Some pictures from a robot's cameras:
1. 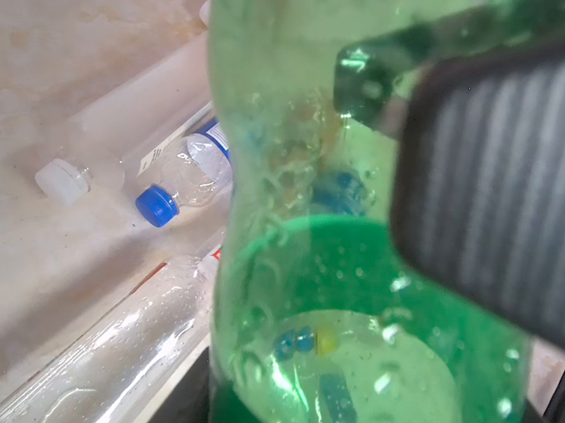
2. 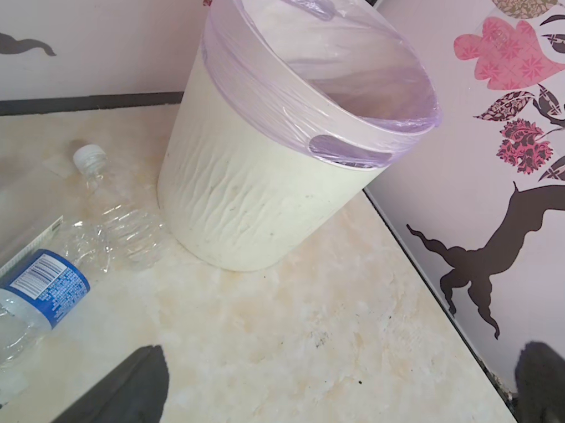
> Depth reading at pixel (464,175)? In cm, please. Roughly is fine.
64
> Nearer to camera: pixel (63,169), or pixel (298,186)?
pixel (298,186)
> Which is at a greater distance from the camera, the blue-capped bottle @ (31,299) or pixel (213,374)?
pixel (213,374)
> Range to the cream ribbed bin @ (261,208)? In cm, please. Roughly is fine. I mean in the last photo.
40
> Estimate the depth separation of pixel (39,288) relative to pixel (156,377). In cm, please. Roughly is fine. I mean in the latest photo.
27
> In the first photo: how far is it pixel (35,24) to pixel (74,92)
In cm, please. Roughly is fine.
7
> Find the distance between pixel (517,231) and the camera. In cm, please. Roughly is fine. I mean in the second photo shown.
60
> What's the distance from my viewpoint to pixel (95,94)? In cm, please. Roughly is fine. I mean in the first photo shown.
37
